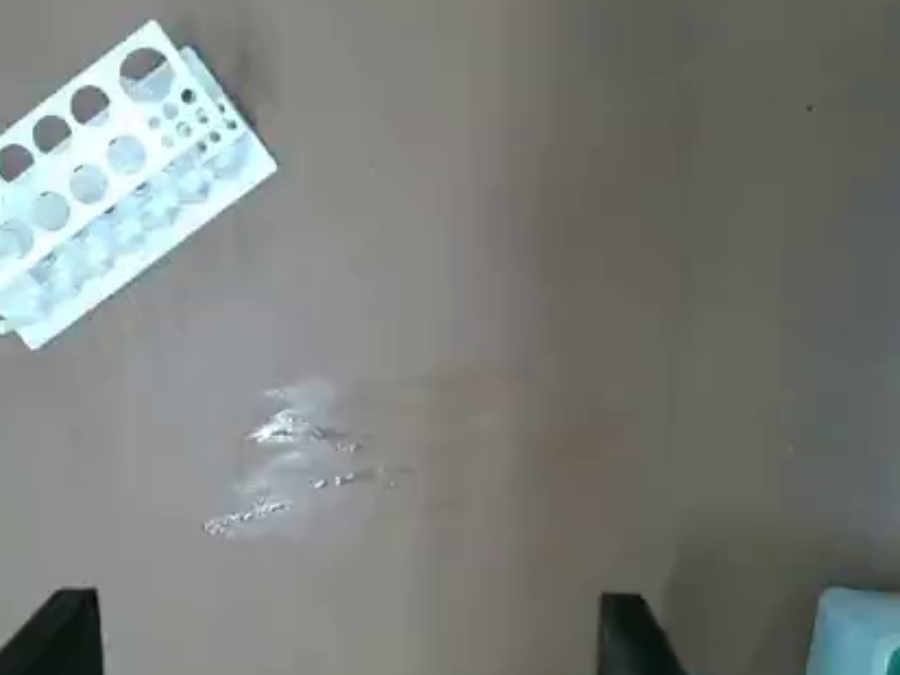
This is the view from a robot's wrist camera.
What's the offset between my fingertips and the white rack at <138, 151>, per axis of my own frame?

Shift 14.7 centimetres to the left, 11.2 centimetres up and 34.0 centimetres forward.

